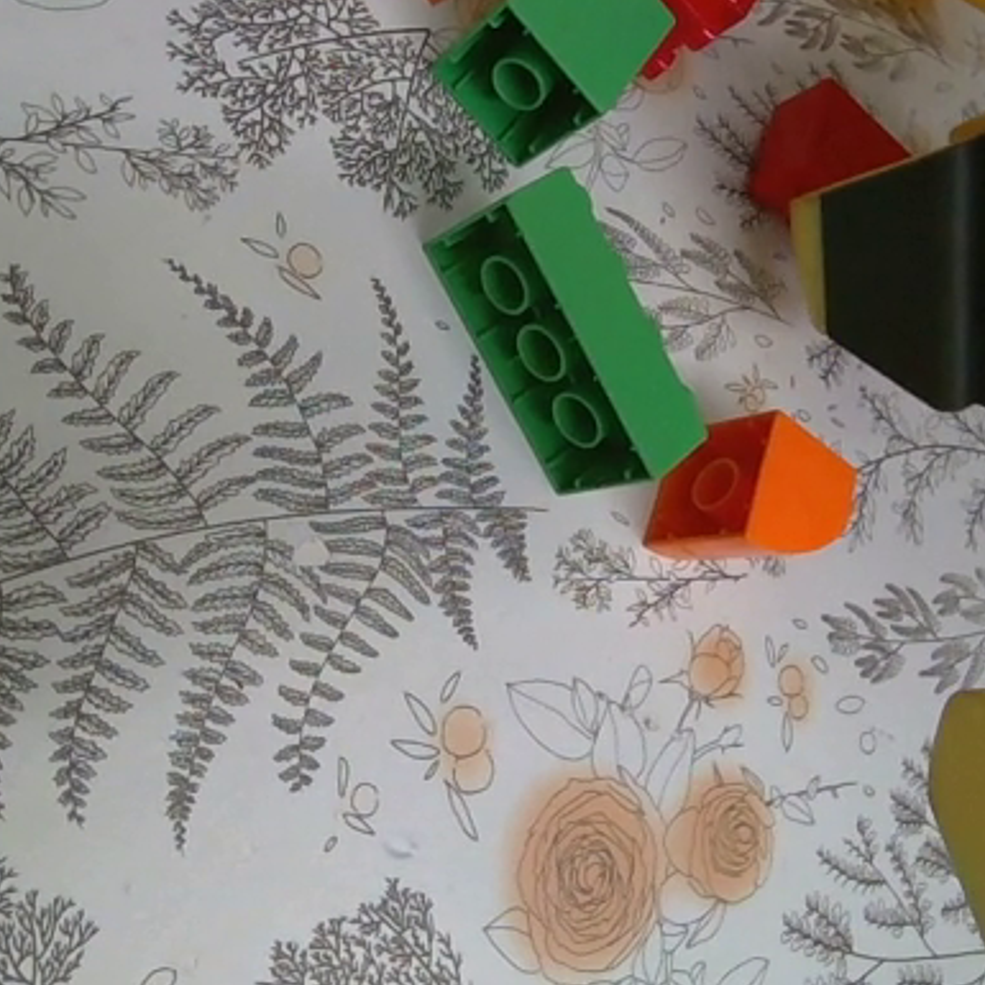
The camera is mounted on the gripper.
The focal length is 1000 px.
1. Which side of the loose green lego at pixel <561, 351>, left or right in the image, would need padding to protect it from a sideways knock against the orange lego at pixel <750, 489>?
right
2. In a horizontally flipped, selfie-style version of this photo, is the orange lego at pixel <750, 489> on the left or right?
left
